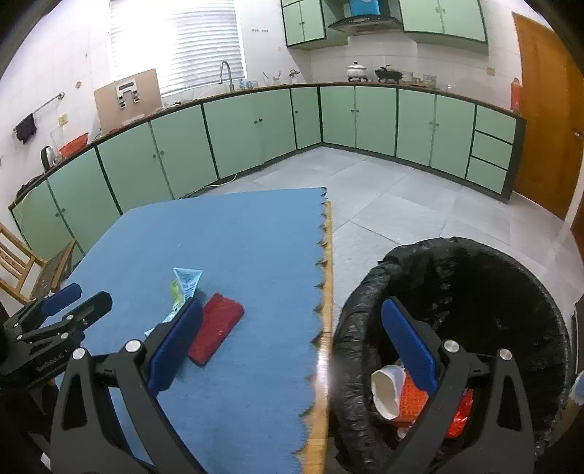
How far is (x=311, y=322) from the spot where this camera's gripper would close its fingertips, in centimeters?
10.5

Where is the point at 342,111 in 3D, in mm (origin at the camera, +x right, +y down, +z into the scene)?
(505, -1341, 2053)

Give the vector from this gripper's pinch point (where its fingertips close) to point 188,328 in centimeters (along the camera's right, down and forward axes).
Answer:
(-4.9, 0.4, -4.0)

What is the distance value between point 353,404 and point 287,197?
0.37m

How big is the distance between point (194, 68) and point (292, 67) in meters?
1.29

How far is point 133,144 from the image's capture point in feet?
3.82

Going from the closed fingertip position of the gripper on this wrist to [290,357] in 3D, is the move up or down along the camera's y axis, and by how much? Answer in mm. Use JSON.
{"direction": "down", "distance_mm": 76}

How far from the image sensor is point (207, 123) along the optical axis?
1.50m

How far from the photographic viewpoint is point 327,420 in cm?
14.1

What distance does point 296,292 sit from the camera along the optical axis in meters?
0.25

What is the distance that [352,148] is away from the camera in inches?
88.09

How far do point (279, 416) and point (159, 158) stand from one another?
5.683 ft

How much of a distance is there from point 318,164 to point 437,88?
1.45 meters

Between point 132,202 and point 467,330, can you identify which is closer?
point 467,330

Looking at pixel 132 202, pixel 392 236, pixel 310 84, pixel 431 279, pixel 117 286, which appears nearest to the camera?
pixel 431 279

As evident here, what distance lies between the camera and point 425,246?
0.26 m

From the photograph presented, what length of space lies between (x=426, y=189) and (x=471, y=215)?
1.384ft

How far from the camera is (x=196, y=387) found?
0.17m

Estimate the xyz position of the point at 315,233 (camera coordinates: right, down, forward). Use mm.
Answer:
(31, -8, 335)

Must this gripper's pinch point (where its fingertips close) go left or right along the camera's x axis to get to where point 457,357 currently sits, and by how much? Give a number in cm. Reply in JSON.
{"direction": "right", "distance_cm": 5.7}

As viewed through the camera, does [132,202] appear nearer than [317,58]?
Yes

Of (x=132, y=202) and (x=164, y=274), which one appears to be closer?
(x=164, y=274)

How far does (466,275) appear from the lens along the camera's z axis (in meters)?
0.25

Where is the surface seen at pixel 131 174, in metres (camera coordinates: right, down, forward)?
(-1.171, -0.465, 1.252)

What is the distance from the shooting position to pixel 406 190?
1.47 meters

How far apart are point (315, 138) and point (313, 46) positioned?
4.418 feet

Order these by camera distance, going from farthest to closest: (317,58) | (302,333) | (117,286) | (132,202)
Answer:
1. (317,58)
2. (132,202)
3. (117,286)
4. (302,333)
